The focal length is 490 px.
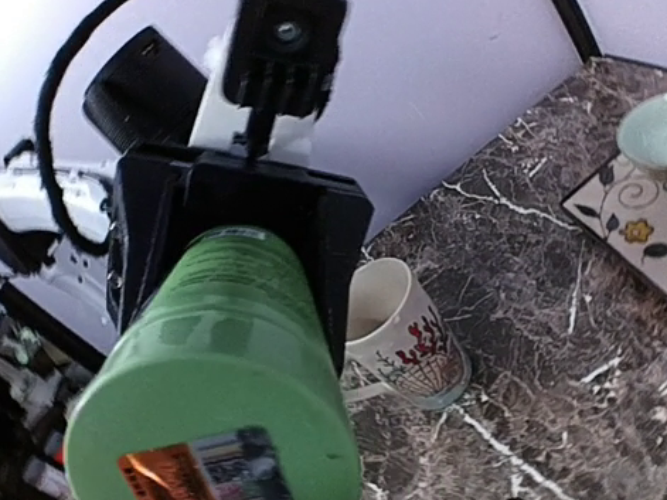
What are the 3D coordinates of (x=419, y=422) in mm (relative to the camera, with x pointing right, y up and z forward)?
(87, -170, 456)

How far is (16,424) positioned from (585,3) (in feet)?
13.270

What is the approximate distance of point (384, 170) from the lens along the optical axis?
0.753 metres

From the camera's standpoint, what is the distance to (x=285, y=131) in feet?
0.638

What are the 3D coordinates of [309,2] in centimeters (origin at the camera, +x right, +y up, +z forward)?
(-0.7, 7.8, 14.0)

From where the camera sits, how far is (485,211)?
61.2 cm

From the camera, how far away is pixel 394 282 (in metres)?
0.428

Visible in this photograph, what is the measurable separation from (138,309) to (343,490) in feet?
0.257

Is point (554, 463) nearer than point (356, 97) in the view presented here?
Yes

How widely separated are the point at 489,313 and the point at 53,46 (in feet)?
2.152

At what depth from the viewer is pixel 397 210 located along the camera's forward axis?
0.789 metres

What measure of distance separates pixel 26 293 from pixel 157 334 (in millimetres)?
800

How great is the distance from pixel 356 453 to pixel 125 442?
0.035 metres

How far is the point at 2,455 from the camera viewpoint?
9.258 ft

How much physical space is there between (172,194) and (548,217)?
48.5 centimetres

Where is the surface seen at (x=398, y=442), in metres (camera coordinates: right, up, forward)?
(0.066, -0.190, 0.452)

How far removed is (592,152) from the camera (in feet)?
1.809

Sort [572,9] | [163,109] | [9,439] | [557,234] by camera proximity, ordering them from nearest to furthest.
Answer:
[163,109] → [557,234] → [572,9] → [9,439]

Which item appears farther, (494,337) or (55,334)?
(55,334)

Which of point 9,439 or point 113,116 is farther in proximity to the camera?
point 9,439

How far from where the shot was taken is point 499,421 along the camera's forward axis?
0.399m

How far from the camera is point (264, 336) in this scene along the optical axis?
7.4 centimetres

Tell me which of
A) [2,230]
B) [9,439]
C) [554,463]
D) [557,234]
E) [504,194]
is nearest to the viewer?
[554,463]
